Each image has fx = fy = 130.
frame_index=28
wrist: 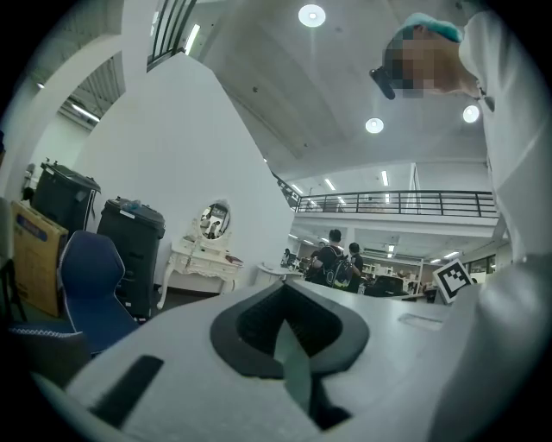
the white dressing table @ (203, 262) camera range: 4.6 feet.
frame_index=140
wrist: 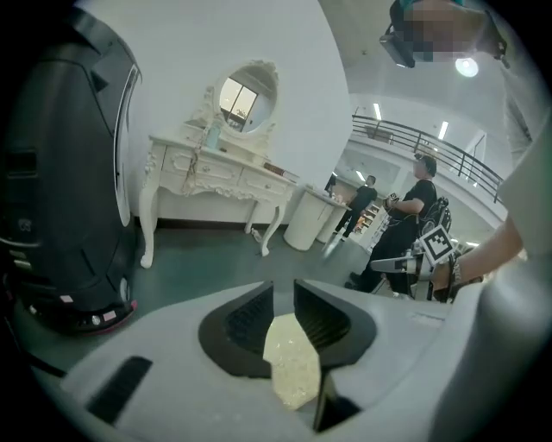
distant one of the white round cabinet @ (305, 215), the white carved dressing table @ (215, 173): The white round cabinet.
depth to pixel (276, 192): 3.0 feet.
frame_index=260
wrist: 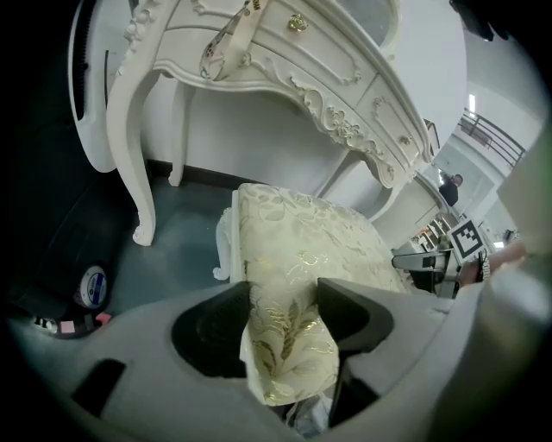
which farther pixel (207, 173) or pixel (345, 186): Pixel (345, 186).
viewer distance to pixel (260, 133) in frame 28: 16.9 feet.
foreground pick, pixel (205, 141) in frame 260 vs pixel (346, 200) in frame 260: Pixel (205, 141) in frame 260.
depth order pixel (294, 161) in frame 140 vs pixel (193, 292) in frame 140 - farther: Pixel (294, 161) in frame 140.
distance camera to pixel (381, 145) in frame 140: 8.6 feet.
